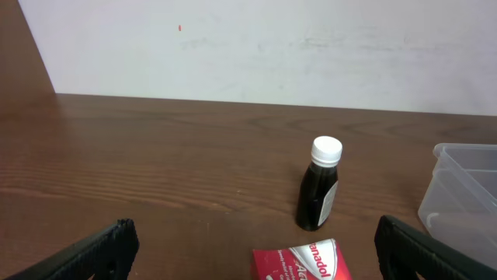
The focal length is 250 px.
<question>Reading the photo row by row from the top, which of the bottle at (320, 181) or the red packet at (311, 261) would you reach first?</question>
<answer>The bottle.</answer>
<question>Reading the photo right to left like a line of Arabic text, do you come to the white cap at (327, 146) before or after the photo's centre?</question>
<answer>Before.</answer>
